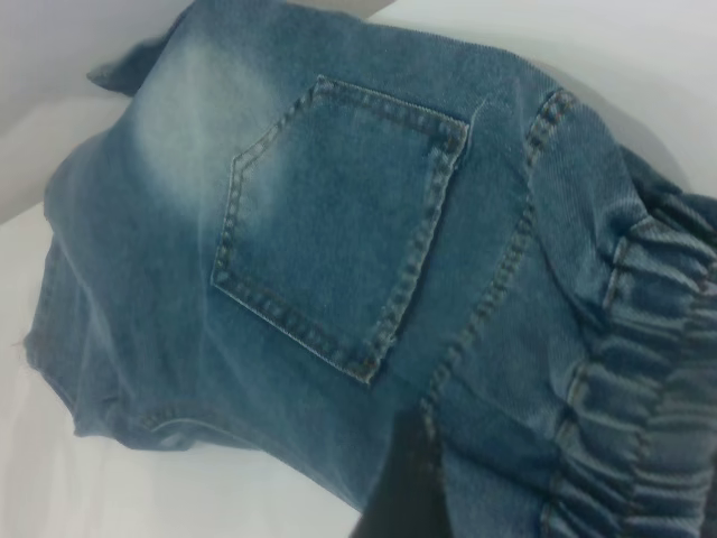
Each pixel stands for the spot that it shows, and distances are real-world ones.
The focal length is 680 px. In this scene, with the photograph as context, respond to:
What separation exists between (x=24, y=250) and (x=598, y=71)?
0.55 m

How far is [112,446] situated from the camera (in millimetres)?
465

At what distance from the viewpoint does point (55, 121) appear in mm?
565

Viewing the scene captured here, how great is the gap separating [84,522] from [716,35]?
1.535 ft

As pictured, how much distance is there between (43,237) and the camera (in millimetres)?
619

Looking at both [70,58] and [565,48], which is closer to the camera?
[565,48]

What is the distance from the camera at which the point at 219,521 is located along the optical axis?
1.225 ft

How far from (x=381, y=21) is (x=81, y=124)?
0.31 metres

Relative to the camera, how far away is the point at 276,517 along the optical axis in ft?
1.12

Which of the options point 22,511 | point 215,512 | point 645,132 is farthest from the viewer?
point 22,511

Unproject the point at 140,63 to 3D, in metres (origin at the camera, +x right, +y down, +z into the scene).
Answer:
(-0.148, -0.148, 0.479)

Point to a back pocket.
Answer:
[335,224]

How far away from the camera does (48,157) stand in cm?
62.7

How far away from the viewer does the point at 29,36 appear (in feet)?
1.50

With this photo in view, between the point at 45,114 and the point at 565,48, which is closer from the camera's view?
the point at 565,48

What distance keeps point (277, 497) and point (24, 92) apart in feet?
1.23

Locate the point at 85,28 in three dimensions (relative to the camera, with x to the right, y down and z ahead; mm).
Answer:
(-175, -162, 451)

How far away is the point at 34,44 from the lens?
0.47m
